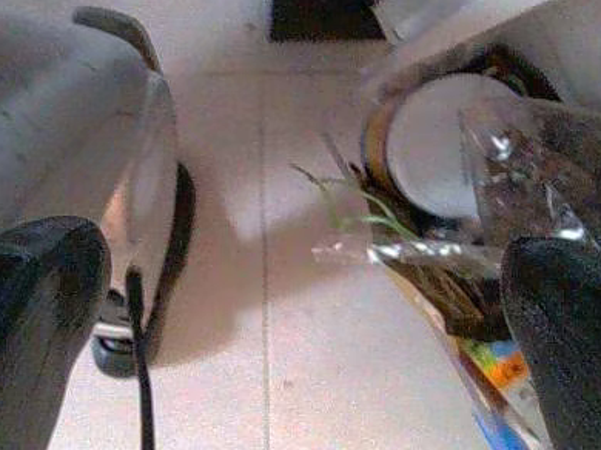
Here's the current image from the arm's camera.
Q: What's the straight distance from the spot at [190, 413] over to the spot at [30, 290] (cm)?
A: About 53.3 cm, straight-line.
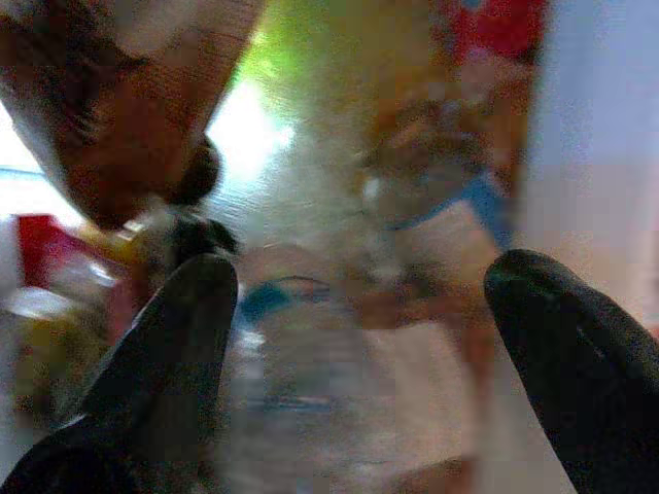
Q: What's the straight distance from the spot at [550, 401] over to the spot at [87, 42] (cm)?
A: About 24.9 cm, straight-line.
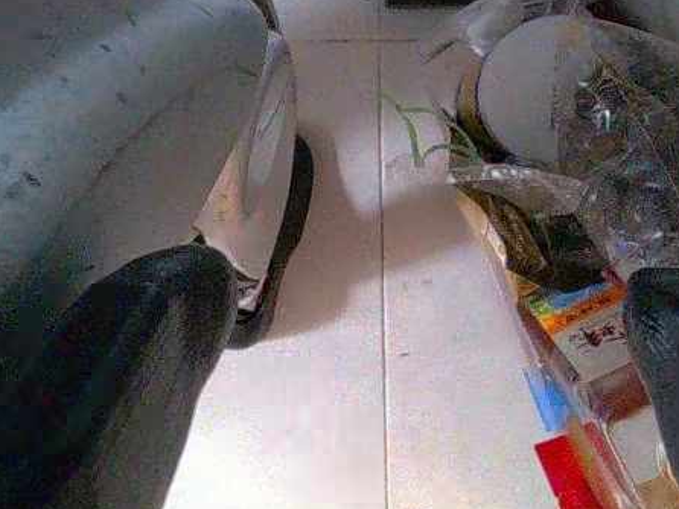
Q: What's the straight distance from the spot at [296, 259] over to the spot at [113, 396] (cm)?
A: About 51.3 cm, straight-line.
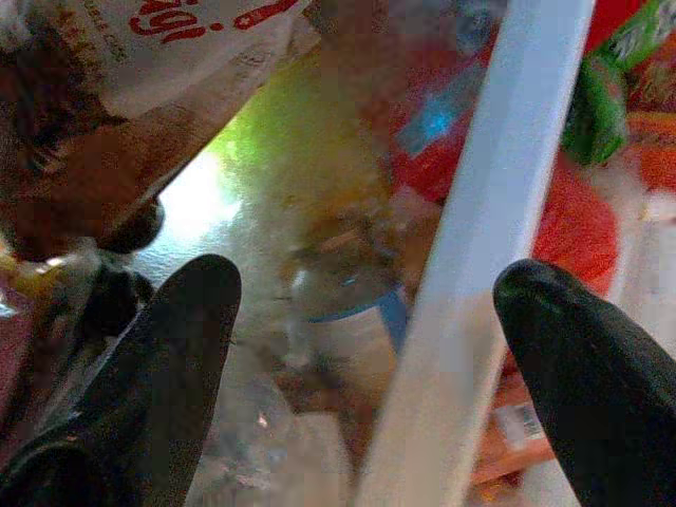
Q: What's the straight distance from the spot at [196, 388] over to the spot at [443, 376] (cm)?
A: About 6.9 cm, straight-line.
